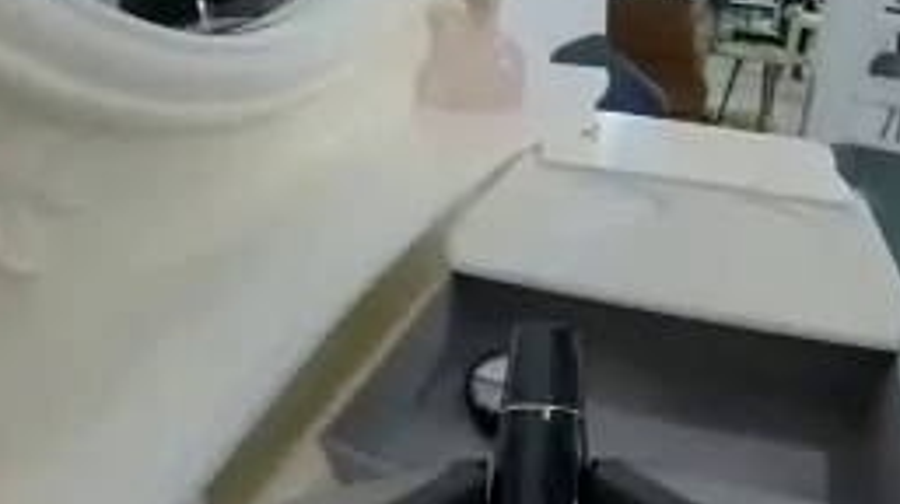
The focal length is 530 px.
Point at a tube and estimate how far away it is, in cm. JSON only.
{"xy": [541, 449], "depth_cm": 10.4}
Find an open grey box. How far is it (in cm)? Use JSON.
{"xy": [803, 428], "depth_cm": 25.3}
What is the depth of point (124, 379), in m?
0.176
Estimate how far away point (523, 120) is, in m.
0.451
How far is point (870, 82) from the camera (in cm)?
284.2
